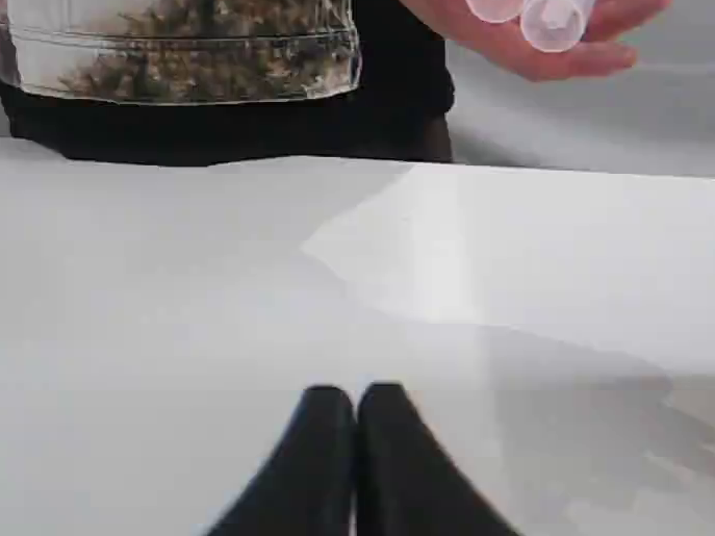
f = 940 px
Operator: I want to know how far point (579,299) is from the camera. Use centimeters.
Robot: ~53.5 cm
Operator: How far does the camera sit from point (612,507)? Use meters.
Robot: ~0.394 m
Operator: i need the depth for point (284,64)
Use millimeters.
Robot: ~614 mm
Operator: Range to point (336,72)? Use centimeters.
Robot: ~63.7 cm
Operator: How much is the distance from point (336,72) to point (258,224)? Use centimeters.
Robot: ~12.3 cm
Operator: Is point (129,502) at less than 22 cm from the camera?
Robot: No
